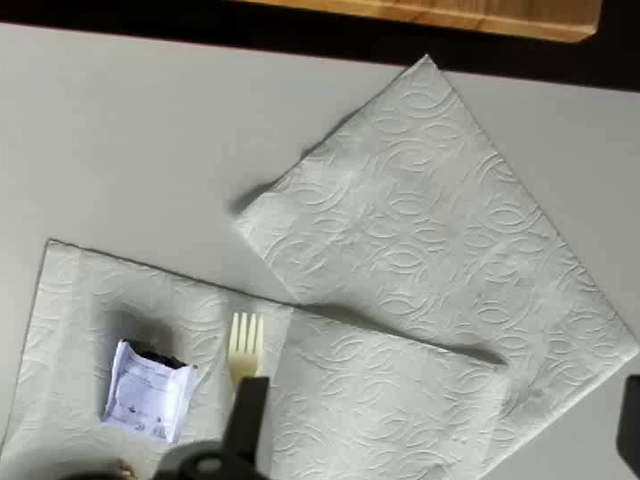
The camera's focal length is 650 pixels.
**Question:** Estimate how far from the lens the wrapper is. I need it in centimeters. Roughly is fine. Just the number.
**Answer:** 47

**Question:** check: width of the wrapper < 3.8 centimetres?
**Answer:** nope

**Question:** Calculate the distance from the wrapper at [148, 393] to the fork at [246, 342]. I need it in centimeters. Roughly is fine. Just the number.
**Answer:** 8

